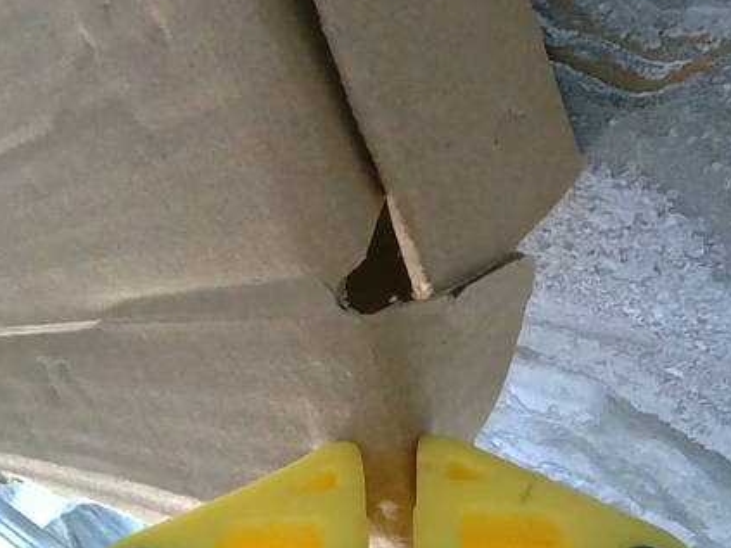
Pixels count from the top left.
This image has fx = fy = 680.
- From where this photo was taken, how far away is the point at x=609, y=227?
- Roughly 13.1 centimetres
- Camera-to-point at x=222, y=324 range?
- Roughly 11.5 centimetres
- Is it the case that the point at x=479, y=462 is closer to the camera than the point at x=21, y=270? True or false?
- True
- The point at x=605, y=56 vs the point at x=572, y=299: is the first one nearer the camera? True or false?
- True
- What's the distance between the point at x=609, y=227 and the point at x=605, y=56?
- Roughly 3.4 centimetres
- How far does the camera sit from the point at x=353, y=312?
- Roughly 9.6 centimetres
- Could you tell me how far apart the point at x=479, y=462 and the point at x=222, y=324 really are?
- Roughly 5.1 centimetres
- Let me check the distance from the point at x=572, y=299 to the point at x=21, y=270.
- Roughly 12.5 centimetres
